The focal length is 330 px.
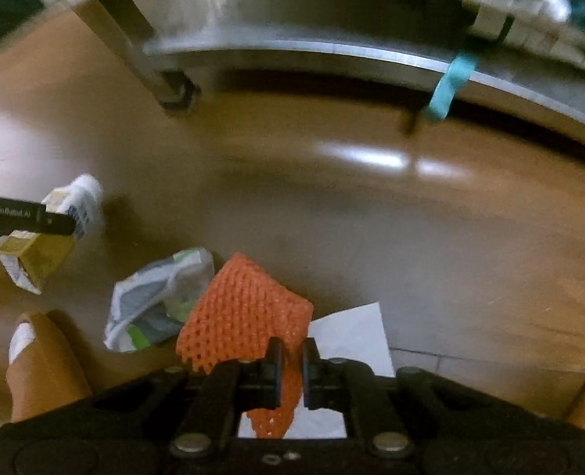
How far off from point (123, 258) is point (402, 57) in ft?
1.021

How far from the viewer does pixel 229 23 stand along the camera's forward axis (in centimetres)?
22.1

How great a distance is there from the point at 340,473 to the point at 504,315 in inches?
11.26

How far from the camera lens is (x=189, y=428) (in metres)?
0.057

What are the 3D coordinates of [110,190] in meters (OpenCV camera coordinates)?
(-0.201, -0.056, 0.331)

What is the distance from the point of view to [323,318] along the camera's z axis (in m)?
0.278

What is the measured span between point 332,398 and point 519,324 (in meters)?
0.265

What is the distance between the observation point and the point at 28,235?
8.50 inches

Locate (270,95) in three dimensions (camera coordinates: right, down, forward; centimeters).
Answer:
(-2.3, -14.7, 32.4)

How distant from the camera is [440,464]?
4.5cm

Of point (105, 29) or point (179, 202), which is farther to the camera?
point (179, 202)

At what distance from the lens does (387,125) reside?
304mm

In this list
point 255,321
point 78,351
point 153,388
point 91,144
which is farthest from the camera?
point 91,144

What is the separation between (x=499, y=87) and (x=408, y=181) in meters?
0.124

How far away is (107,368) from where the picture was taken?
298 mm

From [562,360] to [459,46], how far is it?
30.6 centimetres

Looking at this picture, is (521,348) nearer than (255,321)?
No

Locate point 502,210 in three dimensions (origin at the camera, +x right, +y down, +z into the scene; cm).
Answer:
(20.1, -3.0, 27.6)

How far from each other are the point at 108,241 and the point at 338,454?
0.340 meters

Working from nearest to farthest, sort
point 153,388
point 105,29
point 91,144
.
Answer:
1. point 153,388
2. point 105,29
3. point 91,144

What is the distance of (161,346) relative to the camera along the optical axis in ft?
0.966

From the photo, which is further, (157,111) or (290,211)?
(157,111)

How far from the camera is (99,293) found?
12.30 inches
